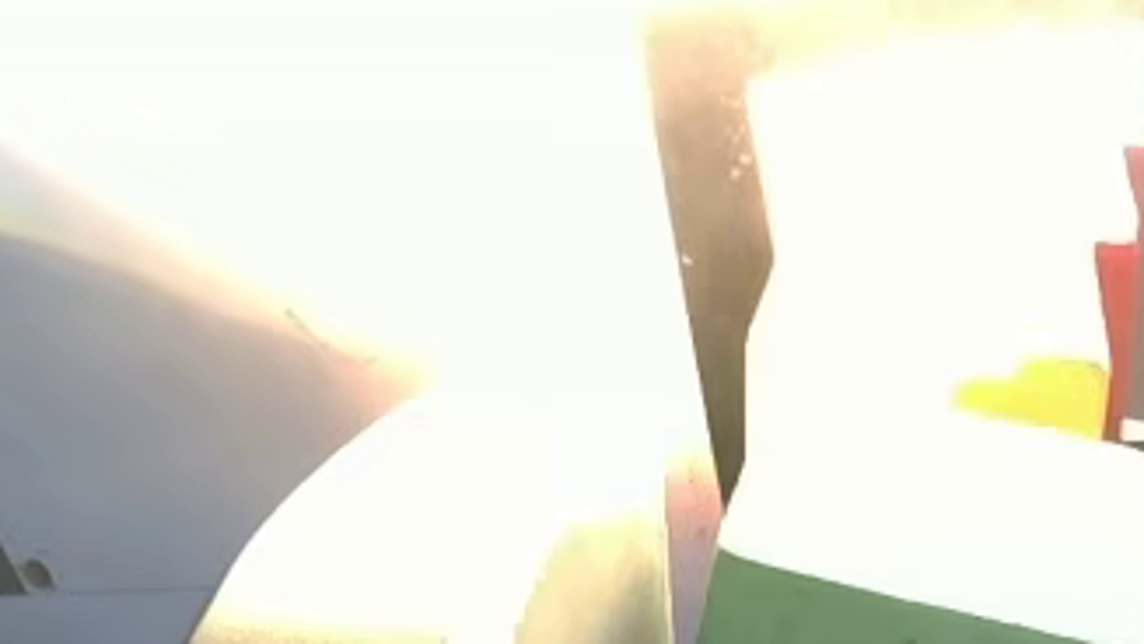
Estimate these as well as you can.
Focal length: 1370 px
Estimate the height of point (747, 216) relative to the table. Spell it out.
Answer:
zero centimetres
